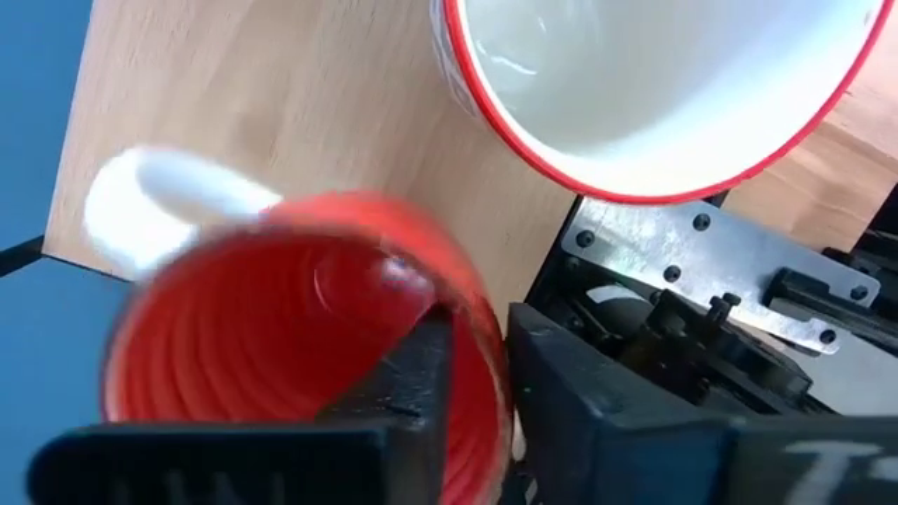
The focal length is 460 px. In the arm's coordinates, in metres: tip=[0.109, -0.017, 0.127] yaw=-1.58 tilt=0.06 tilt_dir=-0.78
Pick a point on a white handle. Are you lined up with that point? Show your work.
White handle: at (156, 211)
Going straight down, the gripper lands at: (461, 228)
Offset right in the picture ≈ -0.124 m
Offset up in the picture ≈ 0.010 m
Picture right, in the arm's axes = (cos(yaw), sin(yaw)) = (cos(-1.58), sin(-1.58)) = (-0.009, -1.000)
Picture up, in the arm's axes = (-sin(yaw), cos(yaw)) = (1.000, -0.009)
Move = offset right * picture right + offset up * picture up = -0.124 * (-0.009, -1.000) + 0.010 * (1.000, -0.009) = (0.011, 0.124) m
Goal = tip + move = (0.109, -0.017) + (0.011, 0.124) = (0.120, 0.107) m
Length of the move = sqrt(0.011^2 + 0.124^2) = 0.124 m
Lined up (within 0.02 m)? 0.124 >= 0.02, so no
